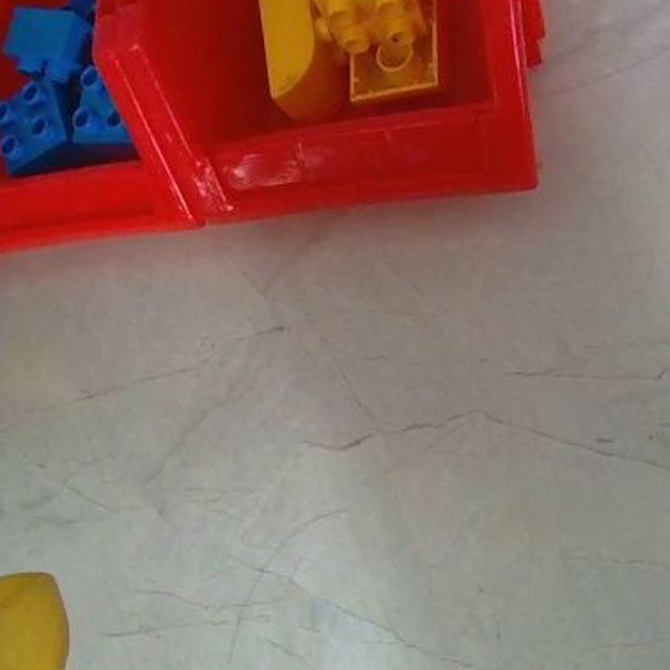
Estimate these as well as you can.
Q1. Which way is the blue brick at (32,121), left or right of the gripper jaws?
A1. left

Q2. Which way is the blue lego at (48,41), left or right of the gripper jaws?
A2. left

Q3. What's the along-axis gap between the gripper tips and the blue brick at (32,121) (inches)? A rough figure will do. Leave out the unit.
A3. 8

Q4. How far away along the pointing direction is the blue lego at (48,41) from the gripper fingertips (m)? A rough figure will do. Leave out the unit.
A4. 0.22

